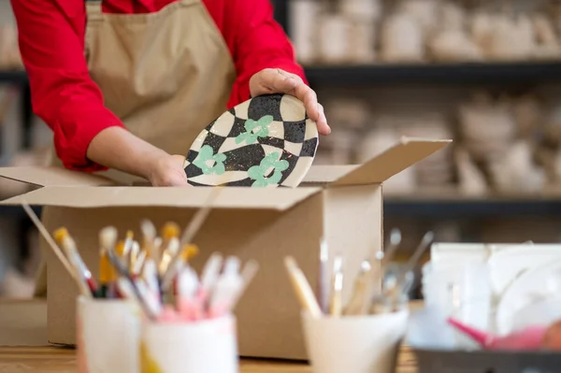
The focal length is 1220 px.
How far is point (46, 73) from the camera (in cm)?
186.8
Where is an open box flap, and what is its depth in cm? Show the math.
Pixel: (392, 161)
Edges: (330, 184), (451, 140)
Span in pixels = √((451 - 330)² + (184 - 140)²) = 129 px
True span ≈ 15.2 cm
Distance = focal length × true span / span in pixels = 1220 × 15.2 / 129 = 143.8 cm
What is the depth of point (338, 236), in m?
1.47
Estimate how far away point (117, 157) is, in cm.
174.6
